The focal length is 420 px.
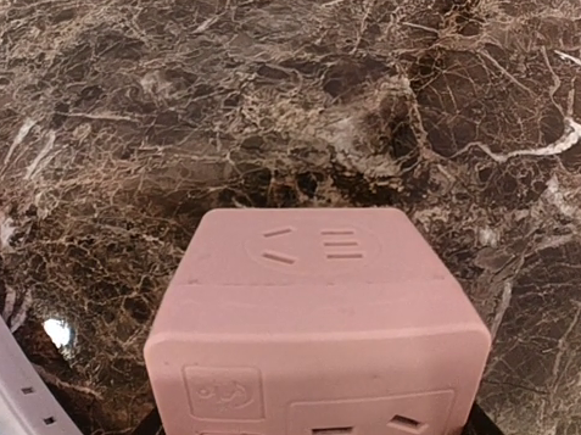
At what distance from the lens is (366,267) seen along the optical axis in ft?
0.267

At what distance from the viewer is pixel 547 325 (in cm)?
14.3

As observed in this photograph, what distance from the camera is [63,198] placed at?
0.153 metres

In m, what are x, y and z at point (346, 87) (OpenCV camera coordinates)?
(0.023, -0.054, 0.167)

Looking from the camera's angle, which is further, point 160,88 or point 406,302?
point 160,88

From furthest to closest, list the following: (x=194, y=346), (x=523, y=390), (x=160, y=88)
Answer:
(x=160, y=88) > (x=523, y=390) > (x=194, y=346)

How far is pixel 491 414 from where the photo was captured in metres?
0.135

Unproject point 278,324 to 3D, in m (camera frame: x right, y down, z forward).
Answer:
(-0.002, 0.017, 0.065)

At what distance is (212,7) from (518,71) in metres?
0.151

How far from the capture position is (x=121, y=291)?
0.144 m

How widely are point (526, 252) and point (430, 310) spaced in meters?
0.111

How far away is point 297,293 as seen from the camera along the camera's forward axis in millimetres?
73

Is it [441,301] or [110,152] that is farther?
[110,152]

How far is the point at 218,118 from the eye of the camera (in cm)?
16.2

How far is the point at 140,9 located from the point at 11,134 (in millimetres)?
85

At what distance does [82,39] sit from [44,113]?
41 millimetres

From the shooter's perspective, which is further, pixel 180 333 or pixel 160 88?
pixel 160 88

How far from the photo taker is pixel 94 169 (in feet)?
0.511

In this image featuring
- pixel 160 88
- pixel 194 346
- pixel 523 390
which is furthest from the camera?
pixel 160 88

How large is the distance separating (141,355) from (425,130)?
0.140 metres

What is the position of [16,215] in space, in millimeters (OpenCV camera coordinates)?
(-115, 0, 150)

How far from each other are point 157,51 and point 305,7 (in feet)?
0.232

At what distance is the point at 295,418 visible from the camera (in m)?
0.067
